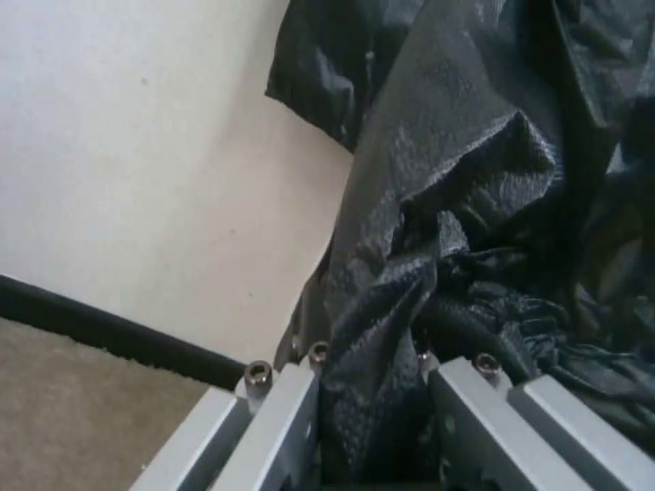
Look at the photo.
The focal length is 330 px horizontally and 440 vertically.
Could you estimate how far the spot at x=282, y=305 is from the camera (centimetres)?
53.8 cm
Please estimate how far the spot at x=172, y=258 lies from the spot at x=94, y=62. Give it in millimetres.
205 mm
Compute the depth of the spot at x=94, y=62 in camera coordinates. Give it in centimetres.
33.1 cm
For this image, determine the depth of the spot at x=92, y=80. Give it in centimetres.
33.9 cm
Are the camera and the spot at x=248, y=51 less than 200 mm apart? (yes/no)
no
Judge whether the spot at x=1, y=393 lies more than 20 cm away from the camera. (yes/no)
yes
